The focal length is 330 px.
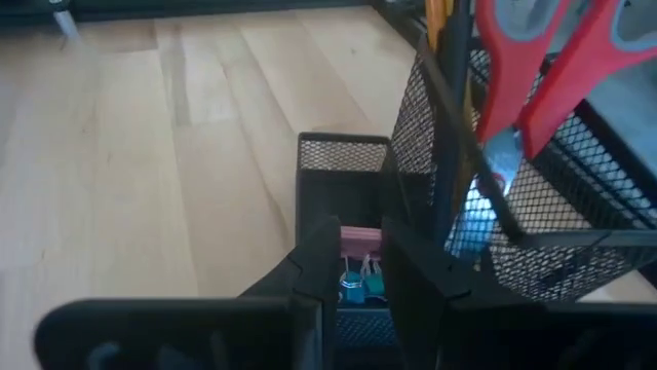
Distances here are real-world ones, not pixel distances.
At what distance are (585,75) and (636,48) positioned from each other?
0.017 metres

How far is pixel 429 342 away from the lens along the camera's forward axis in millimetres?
66

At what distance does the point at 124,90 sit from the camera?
0.255 metres

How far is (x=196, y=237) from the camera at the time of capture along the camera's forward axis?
7.18 inches

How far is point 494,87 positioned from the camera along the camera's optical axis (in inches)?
4.83

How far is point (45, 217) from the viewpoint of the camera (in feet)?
0.588

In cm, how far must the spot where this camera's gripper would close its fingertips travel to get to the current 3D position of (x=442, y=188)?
5.0

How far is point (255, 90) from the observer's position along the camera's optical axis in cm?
27.3

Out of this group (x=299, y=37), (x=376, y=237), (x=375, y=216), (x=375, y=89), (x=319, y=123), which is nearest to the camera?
(x=376, y=237)

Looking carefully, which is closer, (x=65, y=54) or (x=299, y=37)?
(x=65, y=54)

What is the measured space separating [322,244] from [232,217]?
0.122 m

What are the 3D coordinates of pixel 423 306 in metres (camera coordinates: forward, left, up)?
(0.069, -0.020, -0.025)

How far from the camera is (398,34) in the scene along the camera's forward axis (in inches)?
14.52

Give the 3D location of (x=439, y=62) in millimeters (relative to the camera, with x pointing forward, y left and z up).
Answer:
(134, -46, 50)

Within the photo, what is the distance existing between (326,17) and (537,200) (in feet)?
0.949

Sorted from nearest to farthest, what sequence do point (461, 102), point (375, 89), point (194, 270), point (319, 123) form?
point (461, 102), point (194, 270), point (319, 123), point (375, 89)

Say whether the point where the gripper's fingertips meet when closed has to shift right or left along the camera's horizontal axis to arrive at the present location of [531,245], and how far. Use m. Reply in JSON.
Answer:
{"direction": "right", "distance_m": 0.043}

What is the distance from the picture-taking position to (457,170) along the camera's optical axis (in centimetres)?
13.1

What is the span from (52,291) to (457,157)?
0.193 meters

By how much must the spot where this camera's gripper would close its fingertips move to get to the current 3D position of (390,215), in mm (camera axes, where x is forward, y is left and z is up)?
(77, -25, 2)

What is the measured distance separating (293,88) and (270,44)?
0.250ft

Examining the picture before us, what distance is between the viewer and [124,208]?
18.9cm

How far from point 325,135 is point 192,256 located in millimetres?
98

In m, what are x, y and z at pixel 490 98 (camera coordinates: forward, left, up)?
(0.125, -0.062, 0.033)

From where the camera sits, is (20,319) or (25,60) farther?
(25,60)

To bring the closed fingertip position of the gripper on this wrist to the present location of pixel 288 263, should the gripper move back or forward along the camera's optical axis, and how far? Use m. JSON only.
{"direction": "back", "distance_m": 0.036}
